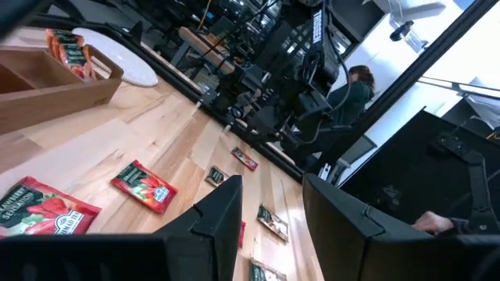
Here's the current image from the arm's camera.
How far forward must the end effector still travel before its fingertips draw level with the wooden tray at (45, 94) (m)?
0.179 metres

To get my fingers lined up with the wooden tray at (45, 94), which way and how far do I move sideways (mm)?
left 236 millimetres

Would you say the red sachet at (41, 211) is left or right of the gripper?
left

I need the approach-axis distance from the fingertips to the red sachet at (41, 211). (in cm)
9.1 centimetres

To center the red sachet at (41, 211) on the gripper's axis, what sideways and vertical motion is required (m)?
left 0.197 metres, then down 0.077 metres

